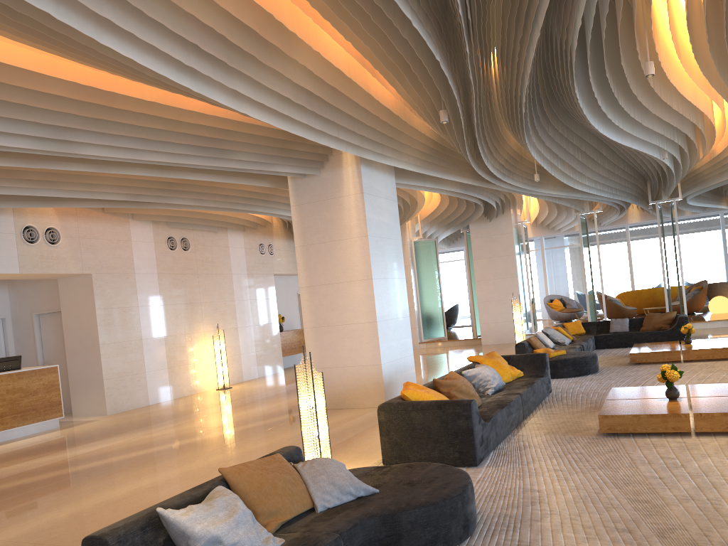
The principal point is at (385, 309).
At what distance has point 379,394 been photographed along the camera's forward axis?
9.17 m

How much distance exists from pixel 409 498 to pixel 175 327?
10.6 m

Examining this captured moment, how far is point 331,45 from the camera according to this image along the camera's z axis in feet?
20.6

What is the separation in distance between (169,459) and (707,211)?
21027 mm

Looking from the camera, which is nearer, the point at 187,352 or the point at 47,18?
the point at 47,18

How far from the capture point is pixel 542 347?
36.3ft

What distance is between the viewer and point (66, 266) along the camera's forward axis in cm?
1098

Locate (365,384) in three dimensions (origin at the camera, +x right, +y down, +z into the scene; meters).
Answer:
(-0.29, 1.10, 9.25)

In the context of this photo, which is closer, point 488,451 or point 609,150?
point 488,451

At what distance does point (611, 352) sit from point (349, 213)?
6.71 meters

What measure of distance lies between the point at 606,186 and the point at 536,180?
12.2 ft

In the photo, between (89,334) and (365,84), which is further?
(89,334)

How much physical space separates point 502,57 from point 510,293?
11501mm

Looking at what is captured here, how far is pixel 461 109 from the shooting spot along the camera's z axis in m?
7.29

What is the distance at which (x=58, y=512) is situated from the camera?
5420mm

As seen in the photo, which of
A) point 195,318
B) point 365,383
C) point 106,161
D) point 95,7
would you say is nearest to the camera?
point 95,7

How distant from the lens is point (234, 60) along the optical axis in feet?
18.0

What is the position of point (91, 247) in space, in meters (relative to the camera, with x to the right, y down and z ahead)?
(-5.37, -1.14, 11.49)

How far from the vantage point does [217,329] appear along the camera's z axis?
45.9 feet

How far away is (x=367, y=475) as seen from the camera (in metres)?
4.41

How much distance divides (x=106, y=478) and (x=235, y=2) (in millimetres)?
4767

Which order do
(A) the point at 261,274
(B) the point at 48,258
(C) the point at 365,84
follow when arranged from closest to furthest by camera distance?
1. (C) the point at 365,84
2. (B) the point at 48,258
3. (A) the point at 261,274

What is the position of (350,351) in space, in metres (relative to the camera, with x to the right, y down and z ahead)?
(-0.52, 0.62, 9.32)
